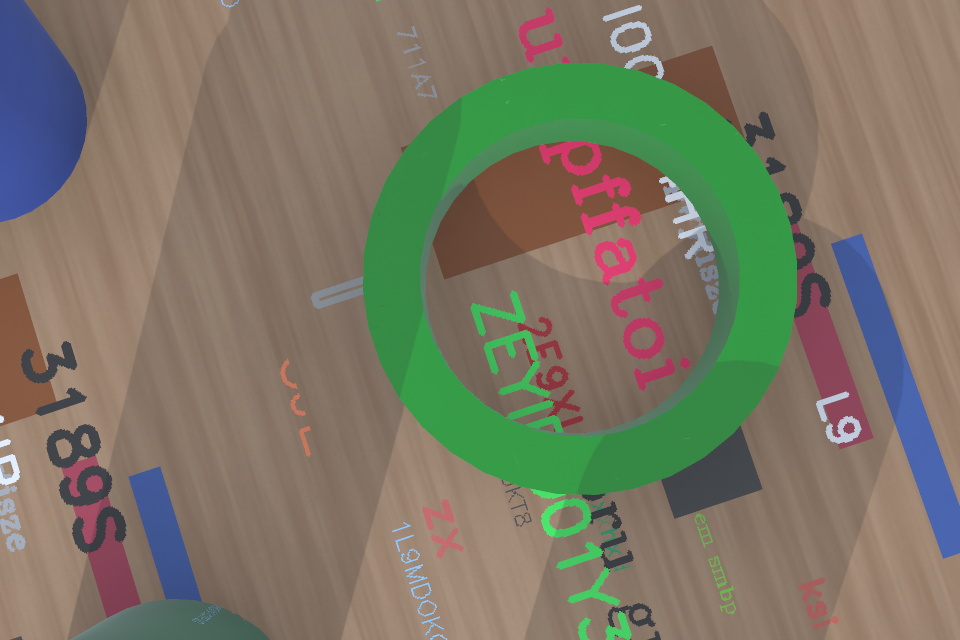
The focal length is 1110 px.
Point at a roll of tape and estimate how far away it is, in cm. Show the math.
Position in the image: (645, 134)
Opposite edges: (363, 279), (796, 279)
Apparent size = 796 - 363 = 433 px
Real size ≈ 10.3 cm
Depth = focal length · real size / apparent size = 1110 · 10.3 / 433 = 26.4 cm
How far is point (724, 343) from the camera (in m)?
0.26
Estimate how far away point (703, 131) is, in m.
0.27
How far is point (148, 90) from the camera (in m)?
0.29
